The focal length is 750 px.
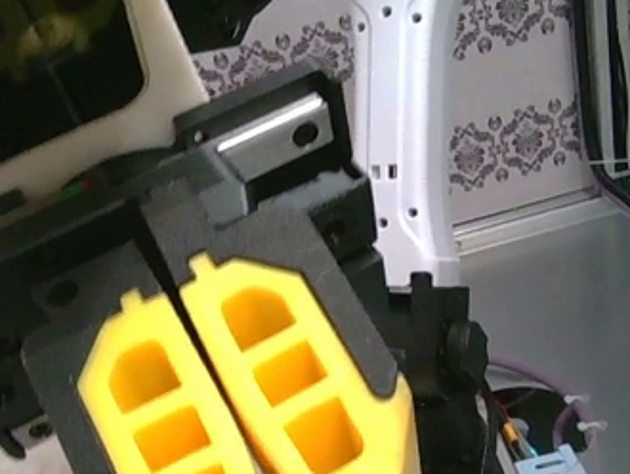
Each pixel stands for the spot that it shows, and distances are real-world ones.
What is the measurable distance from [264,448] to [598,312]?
1.830 ft

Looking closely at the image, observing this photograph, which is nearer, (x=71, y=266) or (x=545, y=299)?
(x=71, y=266)

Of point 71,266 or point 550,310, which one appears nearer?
point 71,266

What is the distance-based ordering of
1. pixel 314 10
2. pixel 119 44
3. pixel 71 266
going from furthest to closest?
pixel 314 10, pixel 71 266, pixel 119 44

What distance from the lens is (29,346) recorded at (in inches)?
4.84

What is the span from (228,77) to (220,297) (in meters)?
0.601

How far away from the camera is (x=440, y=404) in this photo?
44.4 centimetres

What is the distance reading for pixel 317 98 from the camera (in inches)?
6.23

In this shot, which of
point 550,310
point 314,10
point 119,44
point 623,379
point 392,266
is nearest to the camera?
point 119,44

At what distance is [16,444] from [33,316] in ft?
0.133

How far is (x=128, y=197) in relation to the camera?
137 mm

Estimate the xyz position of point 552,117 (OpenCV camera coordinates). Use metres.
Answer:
(0.228, -0.113, 0.750)

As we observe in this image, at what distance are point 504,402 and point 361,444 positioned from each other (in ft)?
1.517

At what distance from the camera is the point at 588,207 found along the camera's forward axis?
0.755m

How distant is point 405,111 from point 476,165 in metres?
0.343

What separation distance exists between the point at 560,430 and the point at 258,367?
44.3cm

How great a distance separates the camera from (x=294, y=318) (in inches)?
4.89

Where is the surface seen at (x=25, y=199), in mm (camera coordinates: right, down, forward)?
(-57, -7, 147)

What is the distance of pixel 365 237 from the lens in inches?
6.91

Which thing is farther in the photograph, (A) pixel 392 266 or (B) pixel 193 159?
(A) pixel 392 266

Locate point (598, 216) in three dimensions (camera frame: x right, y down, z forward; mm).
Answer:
(274, -18, 745)

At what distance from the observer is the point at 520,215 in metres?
0.768

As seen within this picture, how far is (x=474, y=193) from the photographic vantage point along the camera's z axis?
2.556 ft
